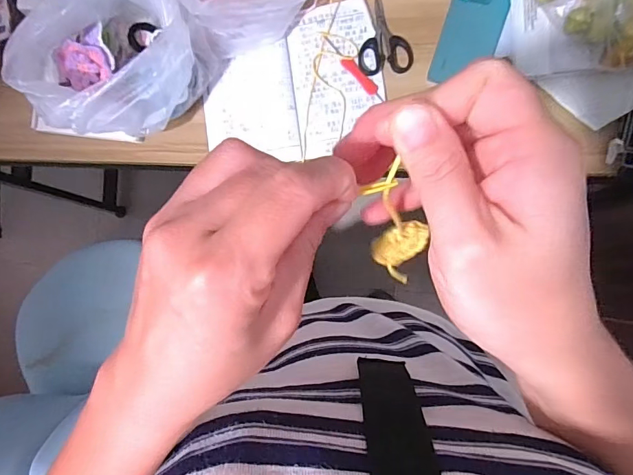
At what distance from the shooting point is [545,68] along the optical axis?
2.015ft

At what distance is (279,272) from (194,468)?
0.11m

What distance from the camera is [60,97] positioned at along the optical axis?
56.7cm

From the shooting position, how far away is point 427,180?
0.17 meters

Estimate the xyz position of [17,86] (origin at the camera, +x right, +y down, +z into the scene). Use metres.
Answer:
(-0.390, -0.193, 0.539)

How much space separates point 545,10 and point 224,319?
2.124 ft

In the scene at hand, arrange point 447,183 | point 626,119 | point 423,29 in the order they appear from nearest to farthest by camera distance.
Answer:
point 447,183 → point 626,119 → point 423,29

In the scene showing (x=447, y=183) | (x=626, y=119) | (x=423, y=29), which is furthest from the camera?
(x=423, y=29)

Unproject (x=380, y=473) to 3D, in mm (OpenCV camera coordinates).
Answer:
(29, 110, 190)

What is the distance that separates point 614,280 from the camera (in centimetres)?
64.5

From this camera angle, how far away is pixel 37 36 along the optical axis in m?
0.53

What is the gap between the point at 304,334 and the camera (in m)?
0.36

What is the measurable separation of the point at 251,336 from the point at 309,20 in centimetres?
59.9

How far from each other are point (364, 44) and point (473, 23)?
0.484ft

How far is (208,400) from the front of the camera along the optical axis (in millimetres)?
173

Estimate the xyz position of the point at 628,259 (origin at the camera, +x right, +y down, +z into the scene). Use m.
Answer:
(0.423, 0.036, 0.631)

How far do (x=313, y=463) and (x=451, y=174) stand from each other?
14.2 cm

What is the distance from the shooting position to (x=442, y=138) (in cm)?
16.6

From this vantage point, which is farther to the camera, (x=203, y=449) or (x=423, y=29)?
(x=423, y=29)

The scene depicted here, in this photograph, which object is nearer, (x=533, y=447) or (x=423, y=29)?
(x=533, y=447)

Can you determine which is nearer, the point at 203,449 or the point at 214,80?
the point at 203,449

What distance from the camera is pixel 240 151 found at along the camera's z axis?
6.80 inches

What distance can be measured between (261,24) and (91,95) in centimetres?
24.6
